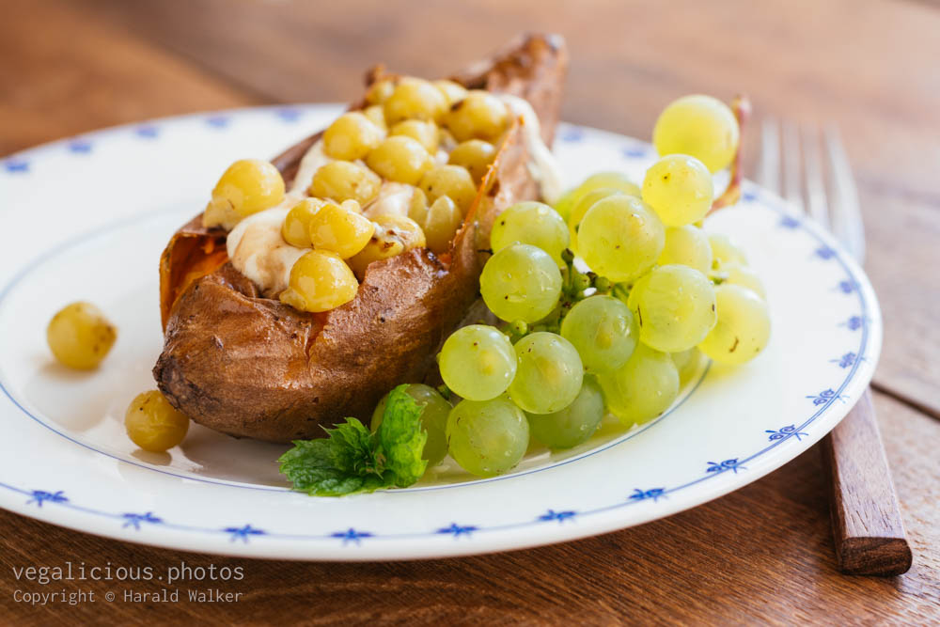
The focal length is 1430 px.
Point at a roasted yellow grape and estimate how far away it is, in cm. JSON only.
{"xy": [320, 282], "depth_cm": 33.1}
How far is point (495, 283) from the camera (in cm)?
34.2
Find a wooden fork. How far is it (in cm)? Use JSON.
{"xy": [858, 431], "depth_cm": 36.2}
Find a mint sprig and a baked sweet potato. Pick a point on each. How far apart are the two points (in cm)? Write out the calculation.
Mint sprig: pixel (362, 453), depth ≈ 32.7 cm
Baked sweet potato: pixel (356, 337), depth ≈ 34.2 cm
Offset across the image ≈ 2.6 cm
Depth offset = 34.2 - 32.7 = 1.5 cm
Straight-line distance = sqrt(offset across the image^2 + depth offset^2) = sqrt(2.6^2 + 1.5^2) = 3.0 cm
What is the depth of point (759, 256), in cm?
42.6
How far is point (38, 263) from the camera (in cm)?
42.7
